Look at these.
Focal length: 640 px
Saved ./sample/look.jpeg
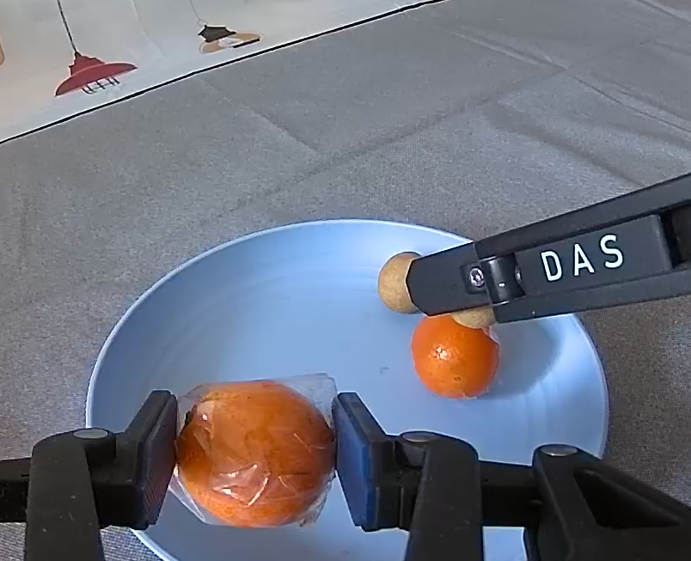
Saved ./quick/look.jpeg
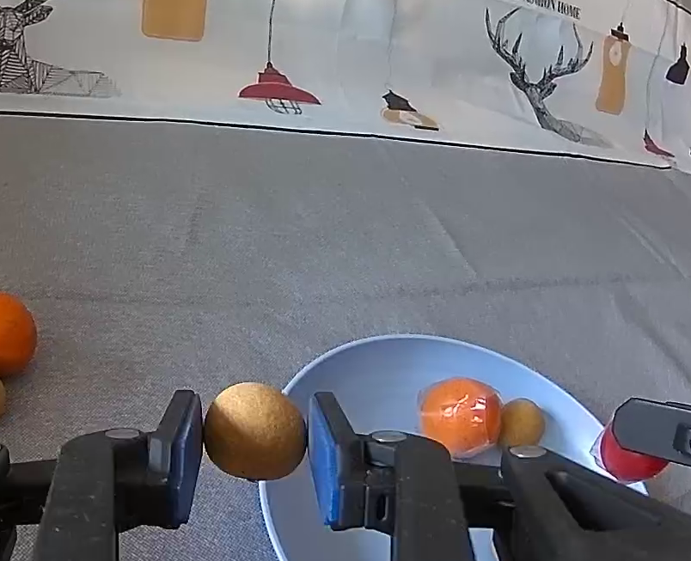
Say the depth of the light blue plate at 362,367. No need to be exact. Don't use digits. thirty-one centimetres
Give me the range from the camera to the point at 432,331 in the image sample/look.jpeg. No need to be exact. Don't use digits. twenty-five centimetres
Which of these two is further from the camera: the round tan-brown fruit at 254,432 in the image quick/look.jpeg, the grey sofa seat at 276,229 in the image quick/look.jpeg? the grey sofa seat
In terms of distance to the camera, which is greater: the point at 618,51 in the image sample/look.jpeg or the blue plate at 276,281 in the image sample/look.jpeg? the point at 618,51 in the image sample/look.jpeg
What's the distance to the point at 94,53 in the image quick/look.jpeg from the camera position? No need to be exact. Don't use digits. fifty-one centimetres
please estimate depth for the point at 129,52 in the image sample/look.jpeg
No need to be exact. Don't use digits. fifty-seven centimetres
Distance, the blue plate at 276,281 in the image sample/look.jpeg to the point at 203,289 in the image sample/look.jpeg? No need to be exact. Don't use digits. four centimetres
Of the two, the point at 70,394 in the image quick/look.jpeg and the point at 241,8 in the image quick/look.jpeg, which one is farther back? the point at 241,8 in the image quick/look.jpeg
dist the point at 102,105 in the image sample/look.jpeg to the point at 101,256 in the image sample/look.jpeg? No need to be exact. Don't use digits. twenty-one centimetres
